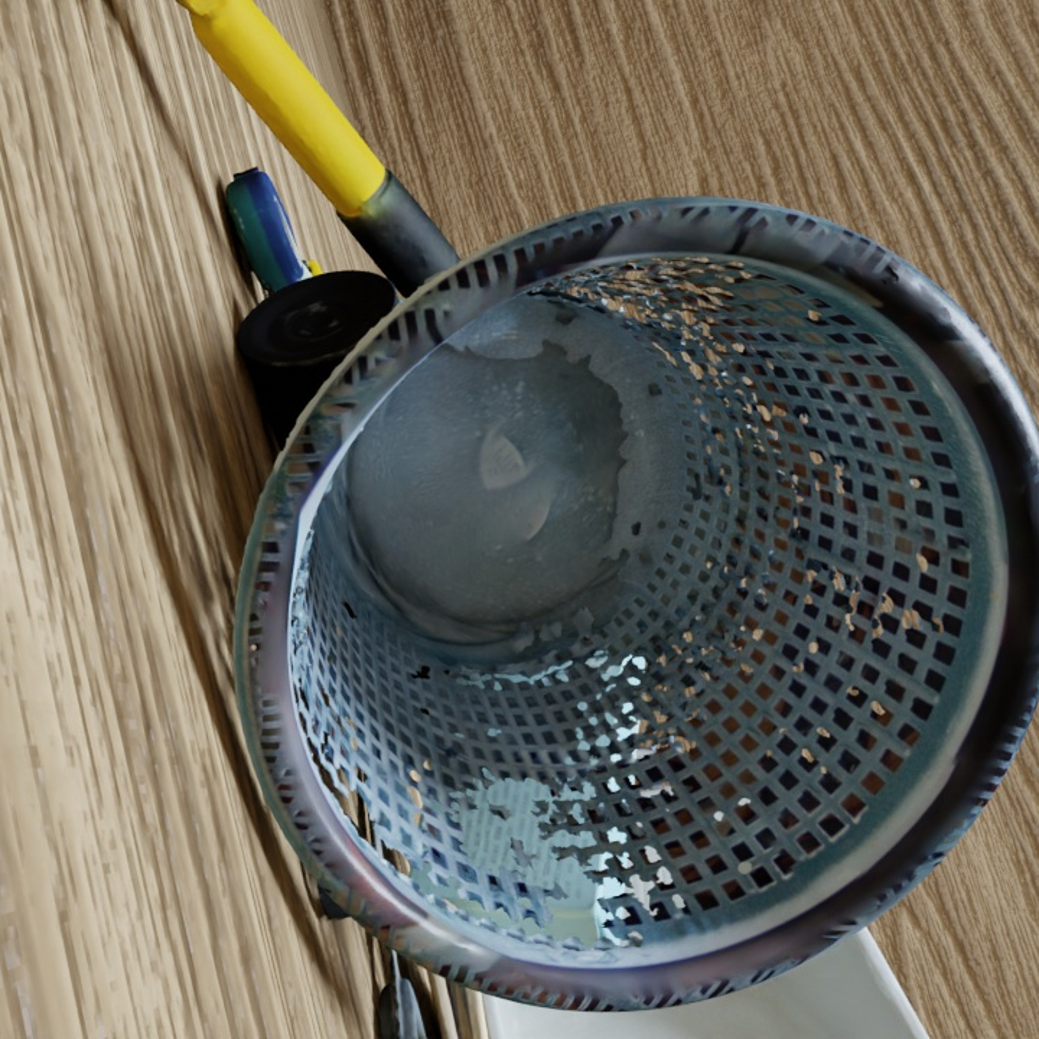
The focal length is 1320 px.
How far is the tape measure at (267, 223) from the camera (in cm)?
61.6
